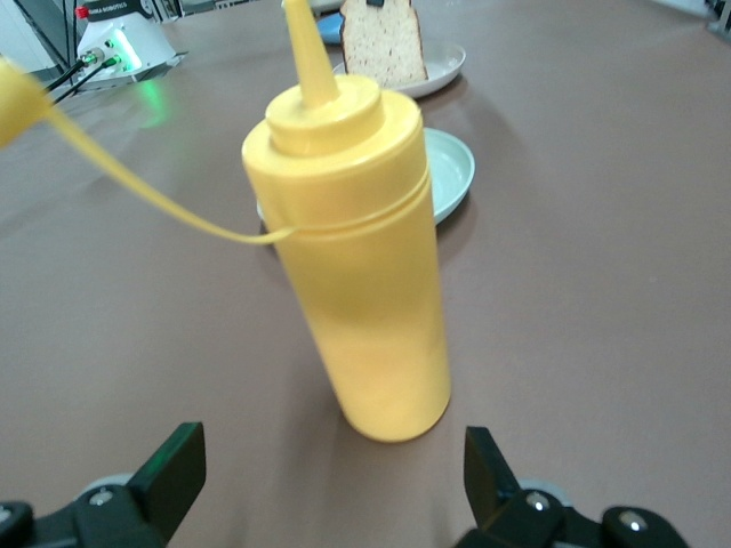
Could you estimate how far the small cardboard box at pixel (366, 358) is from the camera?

This photo doesn't show any small cardboard box.

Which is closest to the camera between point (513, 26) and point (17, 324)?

Point (17, 324).

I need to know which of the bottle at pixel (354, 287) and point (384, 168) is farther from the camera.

The bottle at pixel (354, 287).

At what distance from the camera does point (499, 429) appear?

~230 mm.

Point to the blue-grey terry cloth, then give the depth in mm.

I can't tell, because I don't see any blue-grey terry cloth.

